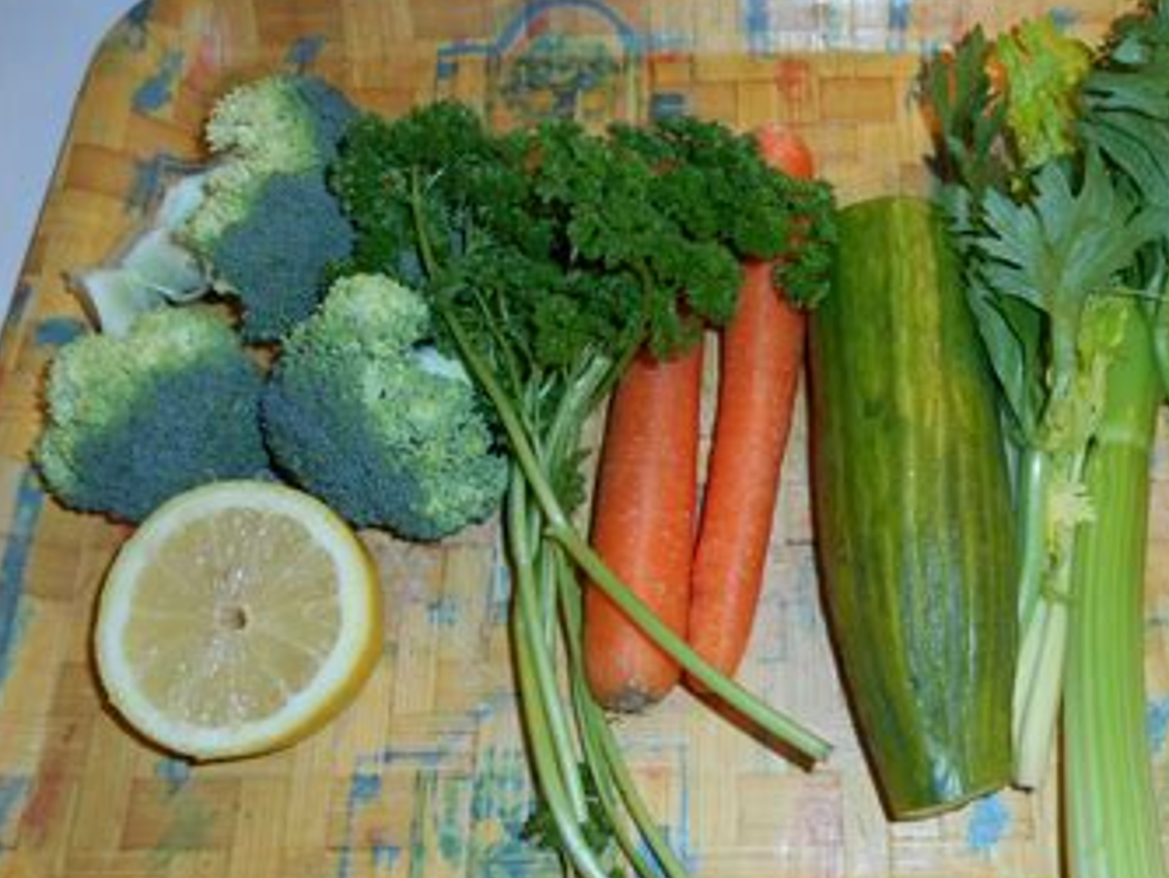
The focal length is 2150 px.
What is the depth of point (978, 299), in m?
0.499
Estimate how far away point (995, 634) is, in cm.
47.0
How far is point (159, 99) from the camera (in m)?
0.546
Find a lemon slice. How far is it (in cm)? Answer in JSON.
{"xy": [236, 620], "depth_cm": 46.8}
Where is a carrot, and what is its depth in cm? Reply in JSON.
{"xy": [750, 442], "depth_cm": 50.2}
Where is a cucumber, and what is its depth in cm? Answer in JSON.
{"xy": [915, 512], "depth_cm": 47.3}
